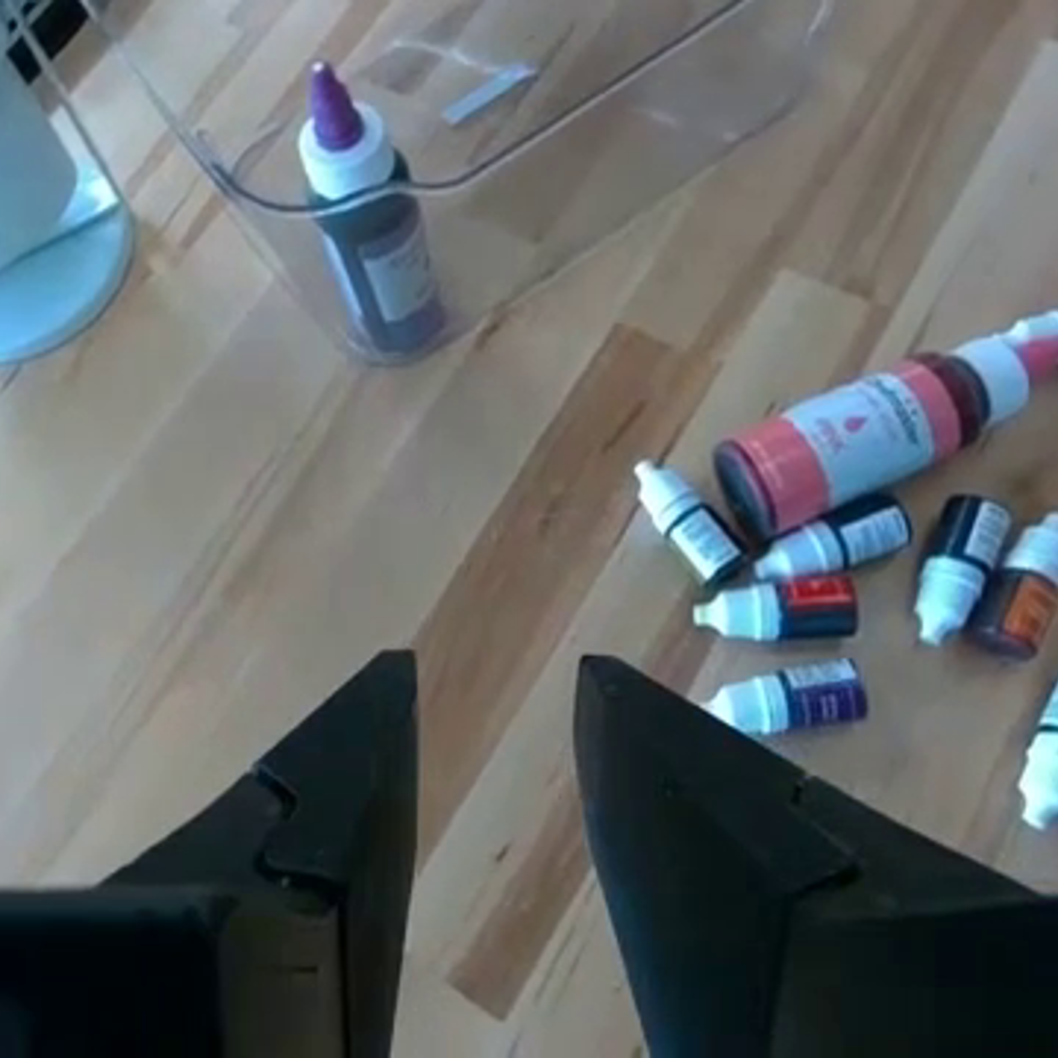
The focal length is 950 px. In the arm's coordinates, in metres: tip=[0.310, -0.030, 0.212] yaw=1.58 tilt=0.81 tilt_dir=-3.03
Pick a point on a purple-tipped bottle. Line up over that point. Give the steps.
Purple-tipped bottle: pixel (362, 218)
Where the gripper would land: (530, 892)
Offset right in the picture ≈ -0.043 m
Offset up in the picture ≈ 0.196 m
Picture right, in the arm's axes = (cos(yaw), sin(yaw)) = (cos(1.58), sin(1.58)) = (-0.009, 1.000)
Picture up, in the arm's axes = (-sin(yaw), cos(yaw)) = (-1.000, -0.009)
Move = offset right * picture right + offset up * picture up = -0.043 * (-0.009, 1.000) + 0.196 * (-1.000, -0.009) = (-0.196, -0.045) m
Goal = tip + move = (0.310, -0.030) + (-0.196, -0.045) = (0.114, -0.075) m
Length of the move = sqrt((-0.196)^2 + (-0.045)^2) = 0.201 m
Lined up before the move (within 0.02 m)? 0.201 >= 0.02, so no
